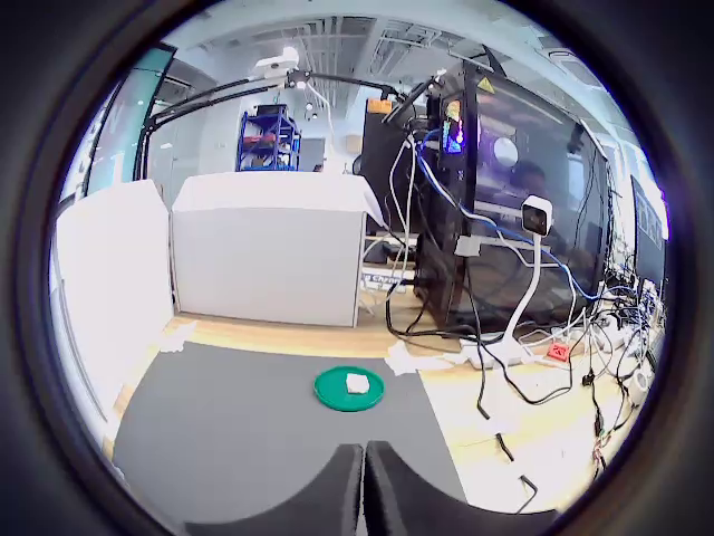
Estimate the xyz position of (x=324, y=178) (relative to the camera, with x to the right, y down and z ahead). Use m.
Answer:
(-0.059, -0.162, 0.499)

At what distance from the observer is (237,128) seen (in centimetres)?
361.8

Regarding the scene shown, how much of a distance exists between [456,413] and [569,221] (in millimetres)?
440

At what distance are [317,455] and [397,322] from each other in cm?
33.8

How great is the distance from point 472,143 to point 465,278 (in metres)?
0.219

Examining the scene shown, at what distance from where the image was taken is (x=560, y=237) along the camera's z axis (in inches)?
19.13

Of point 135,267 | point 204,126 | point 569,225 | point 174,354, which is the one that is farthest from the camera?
point 204,126

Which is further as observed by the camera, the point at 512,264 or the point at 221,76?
the point at 221,76

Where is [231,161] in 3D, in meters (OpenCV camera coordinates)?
(-1.819, -1.635, 3.808)

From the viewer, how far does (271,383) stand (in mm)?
367

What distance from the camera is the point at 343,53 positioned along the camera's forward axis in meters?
3.149

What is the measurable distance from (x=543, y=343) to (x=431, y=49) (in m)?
3.468

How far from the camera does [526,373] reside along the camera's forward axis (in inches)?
15.78

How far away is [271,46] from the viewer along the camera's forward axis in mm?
2729

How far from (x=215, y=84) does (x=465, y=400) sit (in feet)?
14.507

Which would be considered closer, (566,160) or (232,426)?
(232,426)

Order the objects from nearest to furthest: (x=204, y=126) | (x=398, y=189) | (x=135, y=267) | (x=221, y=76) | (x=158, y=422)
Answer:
1. (x=158, y=422)
2. (x=135, y=267)
3. (x=398, y=189)
4. (x=221, y=76)
5. (x=204, y=126)

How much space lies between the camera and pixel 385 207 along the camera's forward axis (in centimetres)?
65.6

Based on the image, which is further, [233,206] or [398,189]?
[398,189]

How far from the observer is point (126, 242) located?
307 mm

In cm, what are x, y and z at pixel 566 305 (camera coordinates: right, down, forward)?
(46.1, 6.4, 54.4)

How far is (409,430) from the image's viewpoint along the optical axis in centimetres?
30.4

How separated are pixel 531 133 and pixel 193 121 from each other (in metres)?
4.468
